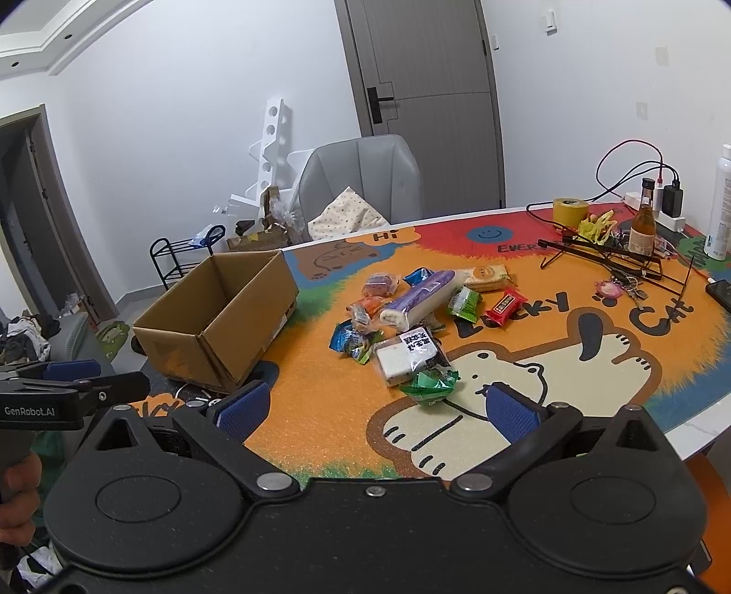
Tell me how far into the scene the cat mat near (320, 411) sits, measured from the camera.
Options: 0.4 m | 0.5 m | 0.8 m | 0.2 m
0.4 m
Looking at this photo, what's the depth of point (273, 39)?
Options: 1.6 m | 0.8 m | 3.0 m
1.6 m
closer to camera: point (129, 323) or point (218, 136)?
Options: point (218, 136) | point (129, 323)
point (218, 136)
Can you tell me which is farther away, point (104, 215) or point (293, 85)?
Options: point (104, 215) | point (293, 85)
point (104, 215)
Point (124, 258) vs point (365, 13), which is nearer the lens?
Options: point (124, 258) | point (365, 13)
point (365, 13)
Please determine how far apart the cat mat near (320, 411) and point (129, 323) are.
Options: 4.9 m | 2.7 m
2.7 m
